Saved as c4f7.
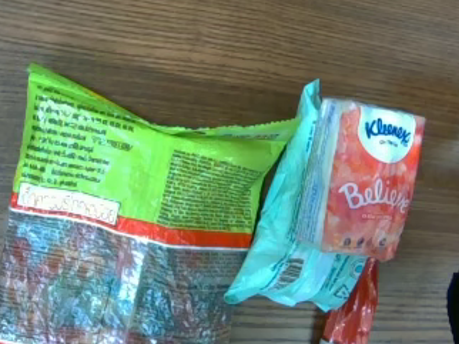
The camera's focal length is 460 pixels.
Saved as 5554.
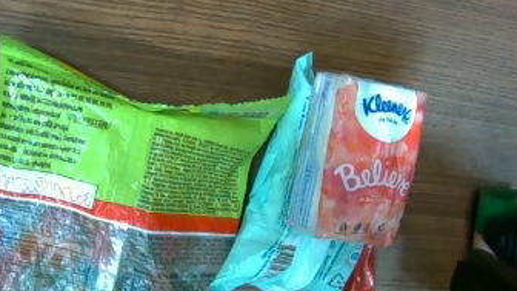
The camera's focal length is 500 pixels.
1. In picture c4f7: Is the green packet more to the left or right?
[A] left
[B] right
A
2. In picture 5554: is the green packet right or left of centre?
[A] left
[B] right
A
